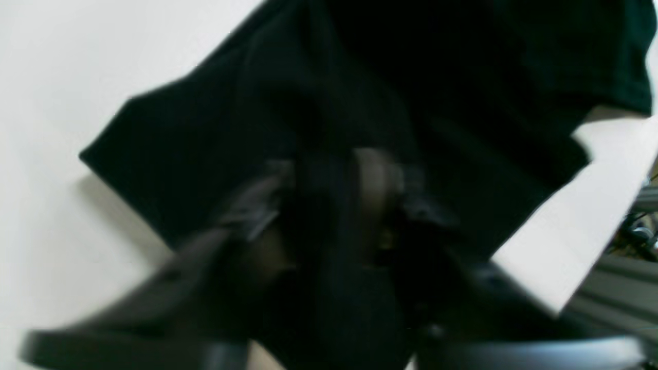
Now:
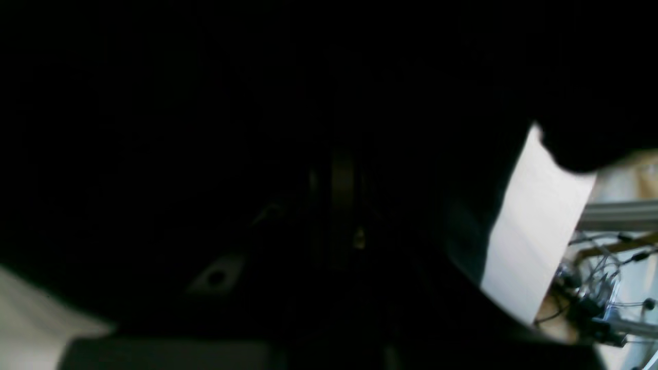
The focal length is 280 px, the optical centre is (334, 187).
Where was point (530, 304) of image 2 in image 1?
[627, 187]
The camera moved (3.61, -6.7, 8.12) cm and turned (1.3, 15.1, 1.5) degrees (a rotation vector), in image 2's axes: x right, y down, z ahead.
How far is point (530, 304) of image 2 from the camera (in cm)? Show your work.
Same point in image 1: (627, 187)
Lens distortion: small
Without the rotation = (627, 187) rotated by (-1.3, -15.1, -1.5) degrees = (504, 187)
Disparity in y = 187 - 304 = -117 px
Pixels from centre = 187 - 187 = 0 px
Depth = (focal length * move down - pixels from centre * move ahead) / disparity = (280 * (-6.7) - 0 * 8.12) / (-117) = (-1876 - 0) / (-117) = -1876 / (-117) = 16.0 cm
